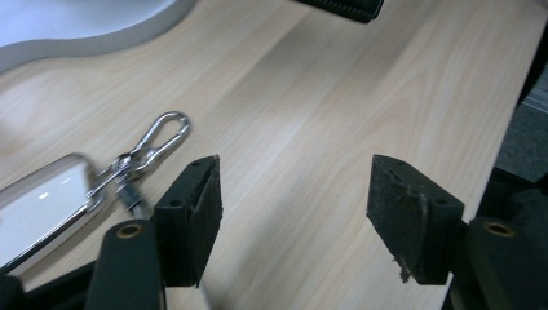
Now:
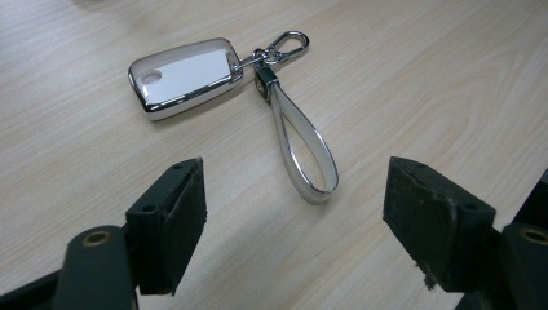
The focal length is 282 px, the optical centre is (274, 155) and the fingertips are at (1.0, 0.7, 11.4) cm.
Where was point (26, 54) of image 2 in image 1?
out of view
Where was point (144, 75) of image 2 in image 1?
out of view
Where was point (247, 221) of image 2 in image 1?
out of view
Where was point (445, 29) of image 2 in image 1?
[347, 63]
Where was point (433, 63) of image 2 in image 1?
[337, 112]
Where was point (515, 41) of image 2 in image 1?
[423, 61]
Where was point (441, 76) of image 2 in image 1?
[347, 127]
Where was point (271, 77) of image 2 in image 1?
[133, 198]
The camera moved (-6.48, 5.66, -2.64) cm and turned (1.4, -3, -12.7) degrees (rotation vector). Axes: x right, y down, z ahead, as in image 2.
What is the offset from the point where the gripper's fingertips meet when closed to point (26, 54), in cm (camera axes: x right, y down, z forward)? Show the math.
Match in image 1: out of view, so can't triangulate
Estimated depth: about 18.2 cm
Right of the camera: about -16.2 cm
Down from the camera: about -6.6 cm
Offset = (right, down, depth) - fingertips = (-16.2, -6.6, 18.2) - (1.0, 0.7, 11.4) = (-17.2, -7.3, 6.8) cm
Between the fingers? no
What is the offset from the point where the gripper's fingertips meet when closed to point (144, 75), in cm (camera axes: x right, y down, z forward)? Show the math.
Match in image 1: out of view, so can't triangulate
Estimated depth: about 16.2 cm
Right of the camera = (x - centre x) * depth / focal length = (144 - 274) * 16.2 / 282 = -7.5 cm
Down from the camera = (y - centre y) * depth / focal length = (75 - 155) * 16.2 / 282 = -4.6 cm
Offset = (right, down, depth) - fingertips = (-7.5, -4.6, 16.2) - (1.0, 0.7, 11.4) = (-8.5, -5.3, 4.8) cm
Between the fingers? no
